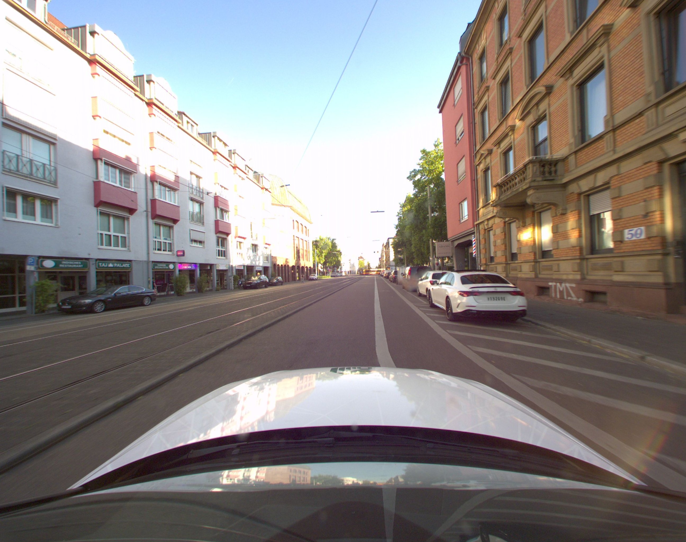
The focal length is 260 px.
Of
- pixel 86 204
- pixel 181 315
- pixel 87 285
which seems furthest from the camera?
pixel 87 285

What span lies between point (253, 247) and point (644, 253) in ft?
129

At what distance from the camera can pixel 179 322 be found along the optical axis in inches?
332

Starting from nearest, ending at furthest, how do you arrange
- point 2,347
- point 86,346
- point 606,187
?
1. point 86,346
2. point 2,347
3. point 606,187

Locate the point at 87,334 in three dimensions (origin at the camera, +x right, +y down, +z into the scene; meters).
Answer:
(-7.29, 1.79, 7.20)

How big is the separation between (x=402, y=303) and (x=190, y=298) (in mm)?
18840

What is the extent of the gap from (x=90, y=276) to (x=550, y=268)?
25236mm

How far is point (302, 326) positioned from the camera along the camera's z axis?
23.8 ft

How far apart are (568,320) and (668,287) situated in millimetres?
2110

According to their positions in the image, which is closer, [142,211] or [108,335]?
[108,335]

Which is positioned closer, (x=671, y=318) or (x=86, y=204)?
(x=671, y=318)

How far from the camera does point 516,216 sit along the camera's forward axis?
11.8m

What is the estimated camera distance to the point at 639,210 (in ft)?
21.9

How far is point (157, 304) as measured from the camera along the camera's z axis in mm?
18275

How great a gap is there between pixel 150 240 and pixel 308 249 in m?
50.7

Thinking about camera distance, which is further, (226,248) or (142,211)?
(226,248)

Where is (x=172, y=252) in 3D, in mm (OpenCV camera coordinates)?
(-15700, -1525, 22984)

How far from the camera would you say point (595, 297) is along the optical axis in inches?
328

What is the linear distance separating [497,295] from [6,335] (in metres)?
15.6

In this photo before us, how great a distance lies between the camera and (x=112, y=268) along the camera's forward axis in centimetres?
1764

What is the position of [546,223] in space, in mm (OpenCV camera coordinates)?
(8260, -1907, 10697)

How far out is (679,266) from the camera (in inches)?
239

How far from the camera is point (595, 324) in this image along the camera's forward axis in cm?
625
